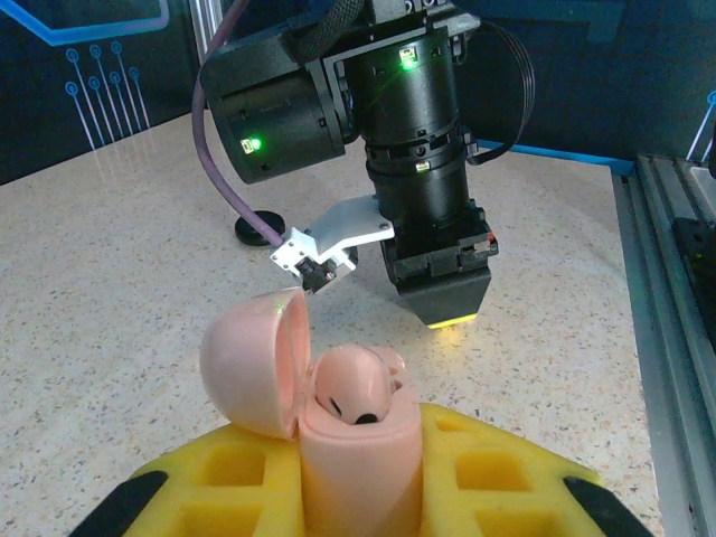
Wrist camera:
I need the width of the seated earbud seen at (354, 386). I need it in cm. about 1.3 cm
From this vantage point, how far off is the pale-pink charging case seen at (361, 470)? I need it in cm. about 6.2 cm
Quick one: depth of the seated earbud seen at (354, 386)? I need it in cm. about 6.8 cm
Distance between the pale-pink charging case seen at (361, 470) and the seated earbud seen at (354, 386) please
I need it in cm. about 1.2 cm
